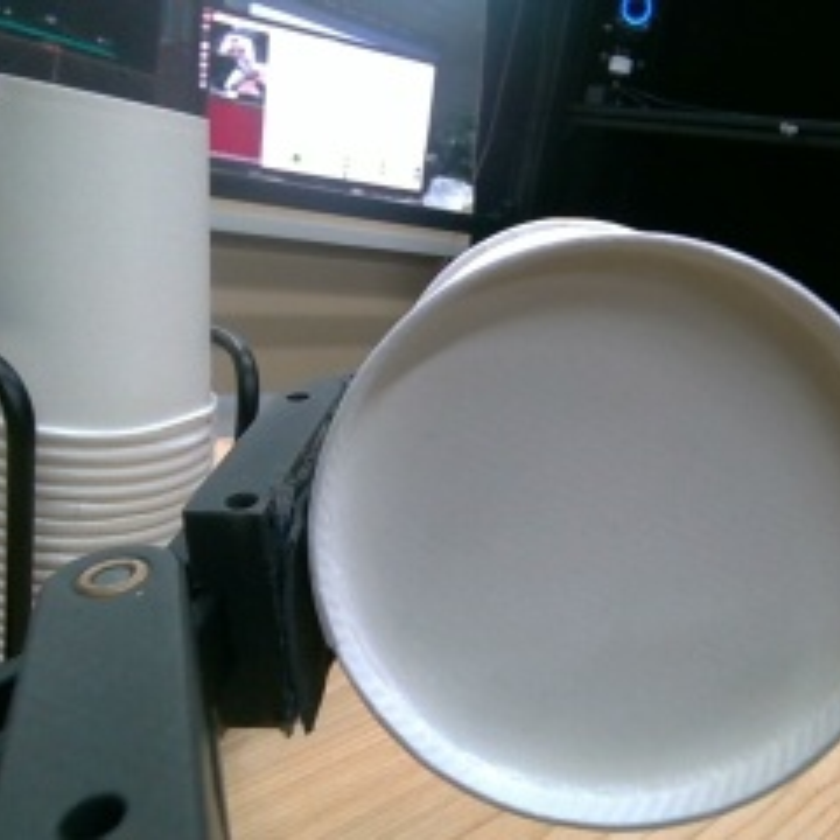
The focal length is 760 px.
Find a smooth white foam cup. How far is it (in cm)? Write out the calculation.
Position in the image: (92, 292)
Endpoints: (87, 92), (87, 428)
Apparent span = 428 - 92 = 336 px
True span ~ 8.8 cm
Depth = focal length * true span / apparent span = 760 * 8.8 / 336 = 19.9 cm
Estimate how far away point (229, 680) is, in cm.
8.0
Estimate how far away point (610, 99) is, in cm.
148.7
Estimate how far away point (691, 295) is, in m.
0.080
